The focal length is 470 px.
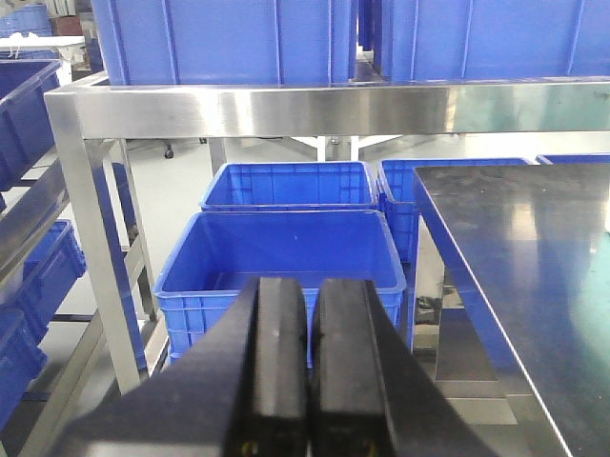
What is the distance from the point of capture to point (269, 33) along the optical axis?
578 mm

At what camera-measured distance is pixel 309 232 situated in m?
1.050

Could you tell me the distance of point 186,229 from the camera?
97.2 cm

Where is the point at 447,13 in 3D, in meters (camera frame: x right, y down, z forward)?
(0.185, -0.237, 0.577)

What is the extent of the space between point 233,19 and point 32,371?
0.936m

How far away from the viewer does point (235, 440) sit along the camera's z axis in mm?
66

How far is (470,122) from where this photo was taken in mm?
559

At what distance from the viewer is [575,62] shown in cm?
59.7

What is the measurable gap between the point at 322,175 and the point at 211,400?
1.270 m

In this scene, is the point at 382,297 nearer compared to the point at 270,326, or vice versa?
the point at 270,326

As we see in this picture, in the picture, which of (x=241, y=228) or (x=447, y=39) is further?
(x=241, y=228)

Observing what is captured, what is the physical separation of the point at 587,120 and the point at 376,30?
305mm

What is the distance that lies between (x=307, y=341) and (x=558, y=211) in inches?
17.93

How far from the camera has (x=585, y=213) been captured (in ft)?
1.529

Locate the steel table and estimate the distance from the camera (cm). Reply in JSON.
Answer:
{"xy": [534, 238], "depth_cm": 42.5}

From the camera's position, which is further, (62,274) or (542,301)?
(62,274)

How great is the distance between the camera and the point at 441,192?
52.4 centimetres

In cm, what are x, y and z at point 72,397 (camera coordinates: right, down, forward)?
(-49.9, 42.5, 107.3)
